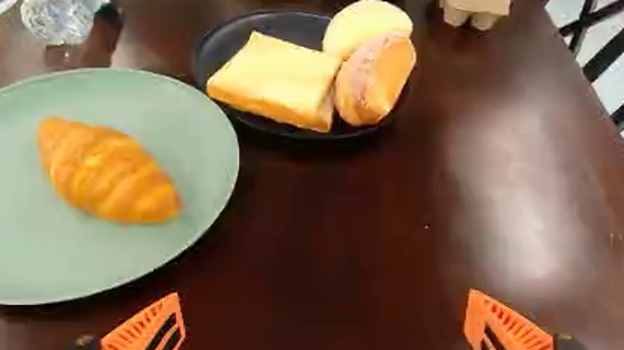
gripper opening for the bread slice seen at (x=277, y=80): 4.5 inches
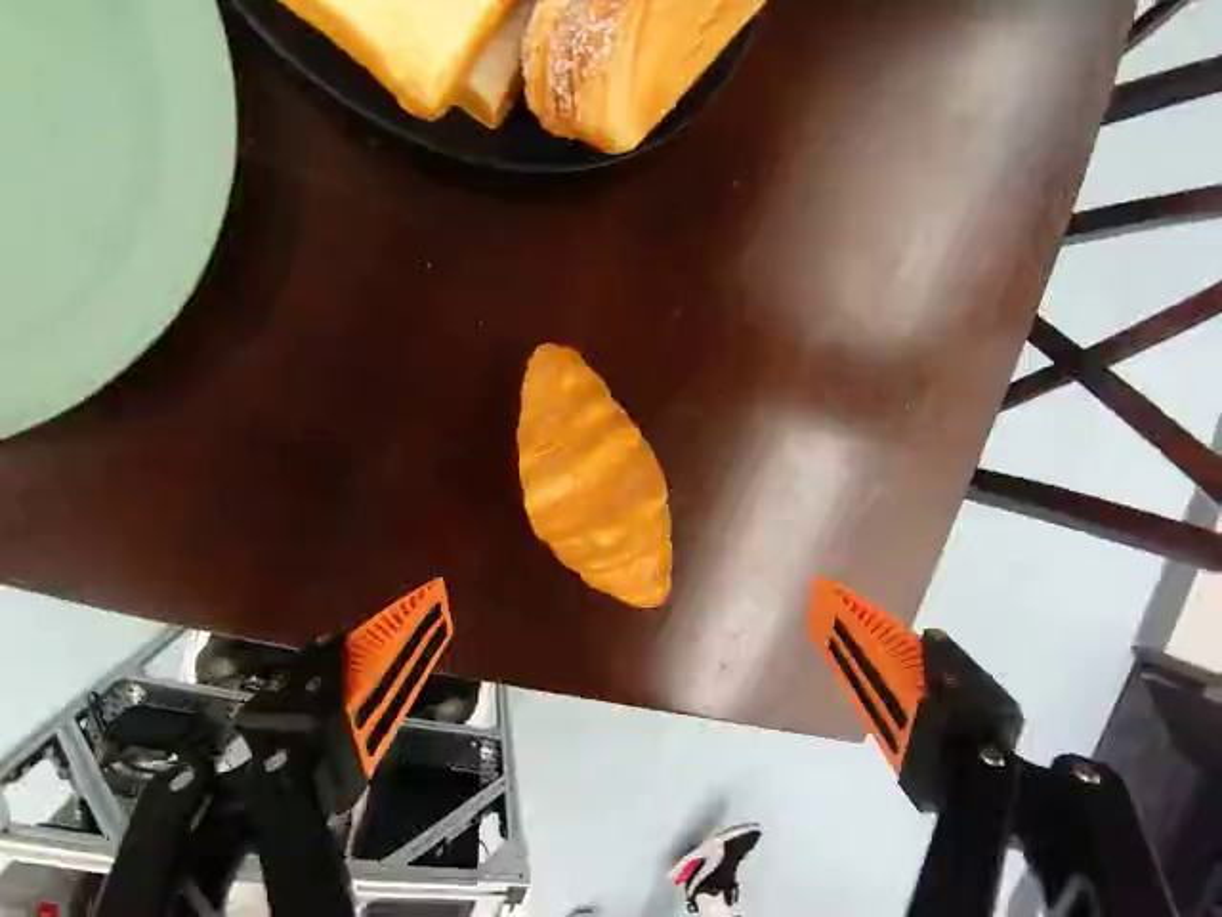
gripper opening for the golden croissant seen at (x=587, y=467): 2.5 inches
